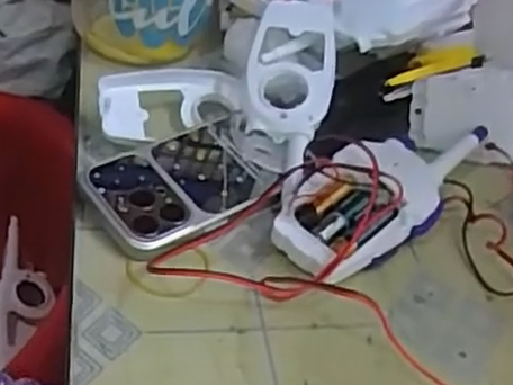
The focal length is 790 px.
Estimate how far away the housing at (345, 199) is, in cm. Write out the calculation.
Opposite edges: (274, 246), (488, 130)
True span ≈ 14.7 cm
Apparent span = √((488 - 274)² + (246 - 130)²) = 243 px
Depth = focal length · true span / apparent span = 790 · 14.7 / 243 = 47.8 cm
